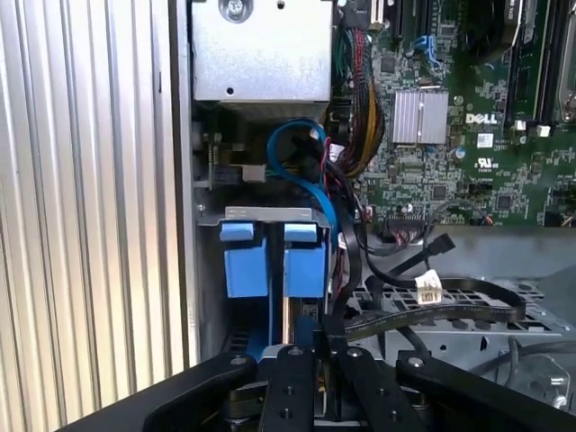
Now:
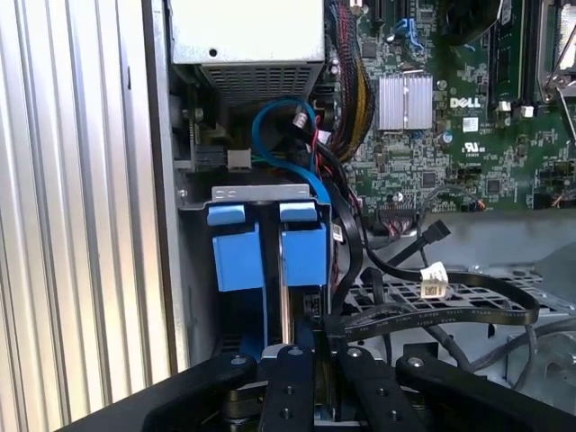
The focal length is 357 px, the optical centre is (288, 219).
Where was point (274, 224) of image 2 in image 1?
[280, 240]
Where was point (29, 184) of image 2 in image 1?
[68, 177]
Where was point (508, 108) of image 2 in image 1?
[523, 127]
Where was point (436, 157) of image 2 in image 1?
[448, 170]
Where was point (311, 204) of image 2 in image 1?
[313, 226]
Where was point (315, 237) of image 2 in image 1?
[315, 255]
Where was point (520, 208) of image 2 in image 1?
[530, 224]
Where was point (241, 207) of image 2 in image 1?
[250, 225]
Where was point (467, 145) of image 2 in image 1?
[480, 160]
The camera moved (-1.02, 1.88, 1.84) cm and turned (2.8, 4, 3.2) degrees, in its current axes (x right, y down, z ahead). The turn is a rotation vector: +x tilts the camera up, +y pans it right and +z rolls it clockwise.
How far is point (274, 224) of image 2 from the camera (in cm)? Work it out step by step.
In image 1: (280, 240)
Lens distortion: small
Without the rotation = (280, 240) rotated by (-2.8, -4, -3.2) degrees = (257, 259)
Shift in y = 259 - 224 = 35 px
Pixels from centre = 259 - 219 = 40 px
Depth = (focal length * move down - pixels from centre * move ahead) / shift = (357 * 1.88 - 40 * 1.84) / 35 = (671.16 - 73.6) / 35 = 597.56 / 35 = 17.1 cm
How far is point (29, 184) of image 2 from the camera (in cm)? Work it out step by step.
In image 1: (68, 177)
Lens distortion: small
Without the rotation = (68, 177) rotated by (-2.8, -4, -3.2) degrees = (31, 207)
Shift in y = 207 - 184 = 23 px
Pixels from centre = 207 - 219 = -12 px
Depth = (focal length * move down - pixels from centre * move ahead) / shift = (357 * 1.88 - (-12) * 1.84) / 23 = (671.16 - (-22.08)) / 23 = 693.24 / 23 = 30.1 cm
